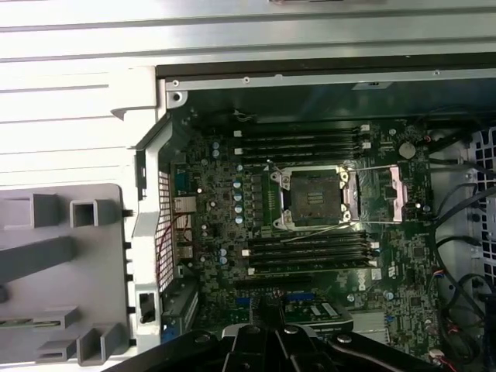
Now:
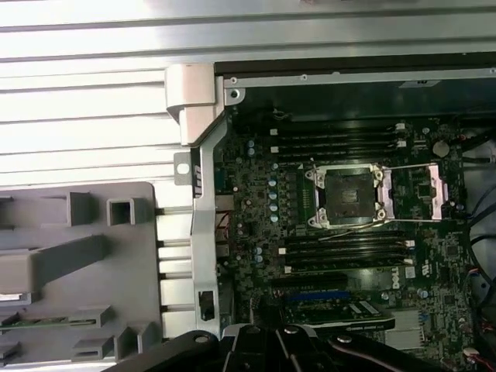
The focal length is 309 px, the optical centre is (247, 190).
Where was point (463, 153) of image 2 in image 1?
[431, 154]
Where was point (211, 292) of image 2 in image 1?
[152, 294]
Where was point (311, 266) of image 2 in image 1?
[275, 267]
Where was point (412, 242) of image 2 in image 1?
[377, 244]
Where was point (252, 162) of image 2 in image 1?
[217, 163]
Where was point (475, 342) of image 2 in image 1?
[441, 344]
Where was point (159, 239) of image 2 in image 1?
[126, 240]
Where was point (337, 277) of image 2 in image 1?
[302, 279]
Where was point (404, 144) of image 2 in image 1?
[369, 146]
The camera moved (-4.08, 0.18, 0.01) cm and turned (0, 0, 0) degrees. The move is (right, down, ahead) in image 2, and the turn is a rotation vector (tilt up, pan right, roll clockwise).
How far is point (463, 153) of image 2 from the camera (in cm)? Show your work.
Match in image 1: (431, 154)
Lens distortion: small
Corrected for the turn = (431, 154) rotated by (0, 0, 0) degrees = (431, 154)
Disparity in x = 431 - 463 = -32 px
Pixels from centre = 431 - 247 = 184 px
Depth = (focal length × move right - pixels from centre × move ahead) / disparity = (309 × (-4.08) - 184 × 0.01) / (-32) = (-1260.72 - 1.84) / (-32) = -1262.56 / (-32) = 39.5 cm
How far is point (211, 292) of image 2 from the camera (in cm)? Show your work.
Match in image 1: (152, 294)
Lens distortion: small
Corrected for the turn = (152, 294) rotated by (0, 0, 0) degrees = (152, 294)
Disparity in x = 152 - 211 = -59 px
Pixels from centre = 152 - 247 = -95 px
Depth = (focal length × move right - pixels from centre × move ahead) / disparity = (309 × (-4.08) - (-95) × 0.01) / (-59) = (-1260.72 - (-0.95)) / (-59) = -1259.77 / (-59) = 21.4 cm
